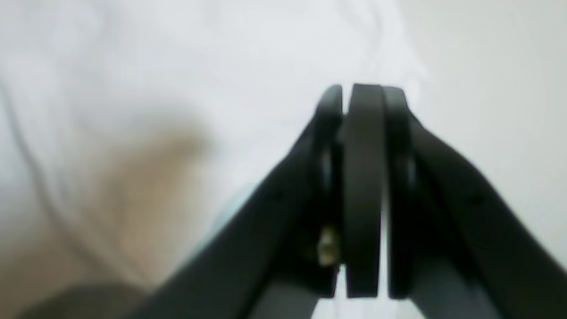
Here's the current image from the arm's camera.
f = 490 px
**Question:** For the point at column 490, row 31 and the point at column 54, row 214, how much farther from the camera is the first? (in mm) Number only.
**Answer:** 46

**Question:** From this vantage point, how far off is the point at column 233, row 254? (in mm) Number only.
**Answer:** 75

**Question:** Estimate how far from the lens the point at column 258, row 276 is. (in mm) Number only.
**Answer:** 70

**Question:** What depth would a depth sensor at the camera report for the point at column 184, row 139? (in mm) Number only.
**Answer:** 198

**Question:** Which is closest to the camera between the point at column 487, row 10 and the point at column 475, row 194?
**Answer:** point at column 475, row 194

